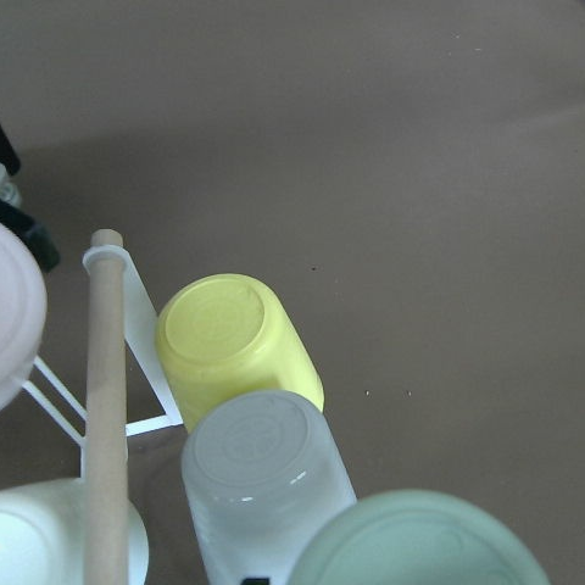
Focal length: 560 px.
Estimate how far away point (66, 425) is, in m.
0.26
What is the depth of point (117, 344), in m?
0.22
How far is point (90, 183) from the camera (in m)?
0.54
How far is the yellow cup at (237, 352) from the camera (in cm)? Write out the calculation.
Actual size ≈ 5.8 cm
Endpoints: (168, 379), (295, 331)
Size in pixels = √((295 − 168)² + (379 − 331)²) = 136 px
Distance from the camera = focal length × actual size ÷ size in pixels = 560 × 5.8 ÷ 136 = 23.9 cm
